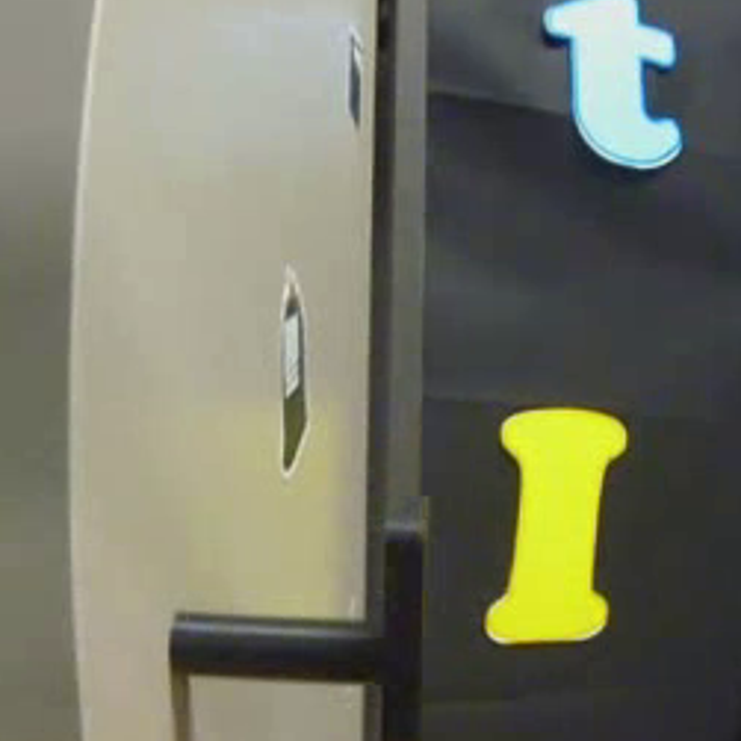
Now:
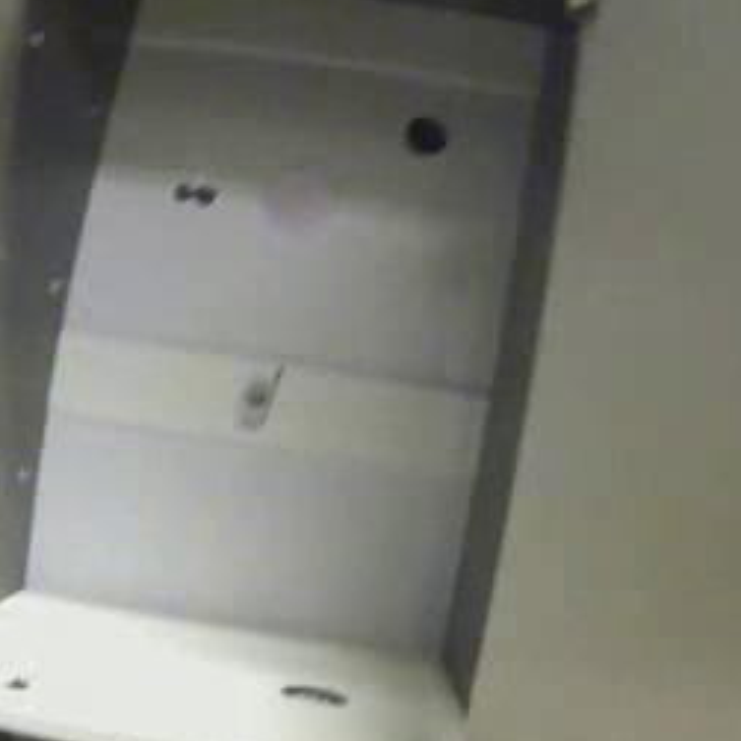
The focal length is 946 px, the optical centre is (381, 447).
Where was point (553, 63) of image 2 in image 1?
hidden
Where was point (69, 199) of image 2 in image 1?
out of view
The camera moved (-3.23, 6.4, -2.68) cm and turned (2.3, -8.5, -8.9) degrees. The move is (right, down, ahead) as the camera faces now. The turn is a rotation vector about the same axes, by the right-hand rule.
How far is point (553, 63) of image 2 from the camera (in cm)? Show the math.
In image 1: hidden, so can't triangulate
Depth ~ 74.2 cm
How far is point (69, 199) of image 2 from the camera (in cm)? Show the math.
In image 1: out of view, so can't triangulate
Depth ~ 66.6 cm
